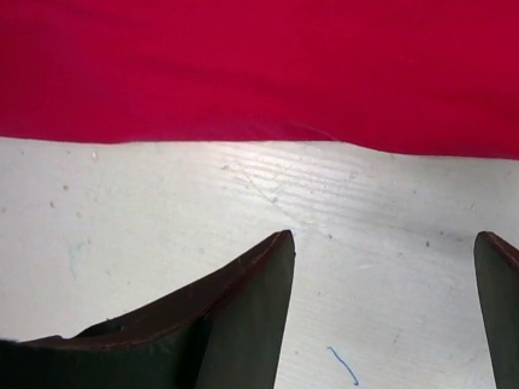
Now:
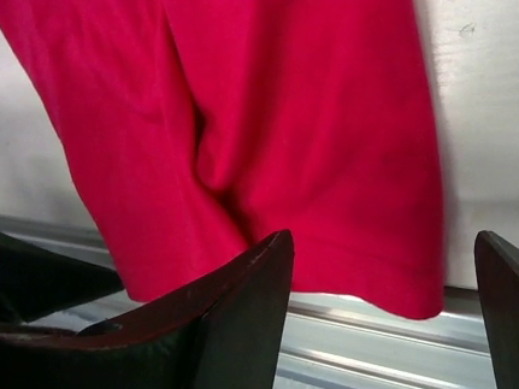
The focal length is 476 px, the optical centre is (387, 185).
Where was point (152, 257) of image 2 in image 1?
out of view
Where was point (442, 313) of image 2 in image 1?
out of view
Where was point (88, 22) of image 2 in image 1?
hidden
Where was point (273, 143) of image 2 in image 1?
out of view
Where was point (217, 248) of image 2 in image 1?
out of view
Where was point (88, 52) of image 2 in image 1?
hidden
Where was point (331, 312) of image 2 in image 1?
out of view
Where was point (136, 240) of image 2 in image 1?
out of view
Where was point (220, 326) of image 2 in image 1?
on the gripper
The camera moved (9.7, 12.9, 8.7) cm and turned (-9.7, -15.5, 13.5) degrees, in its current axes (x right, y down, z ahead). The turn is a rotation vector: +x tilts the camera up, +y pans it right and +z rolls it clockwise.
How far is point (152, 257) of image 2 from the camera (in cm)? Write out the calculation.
In image 1: out of view, so can't triangulate
Depth ≈ 25.1 cm
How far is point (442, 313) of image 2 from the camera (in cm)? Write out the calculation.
In image 1: out of view, so can't triangulate
Depth ≈ 19.5 cm
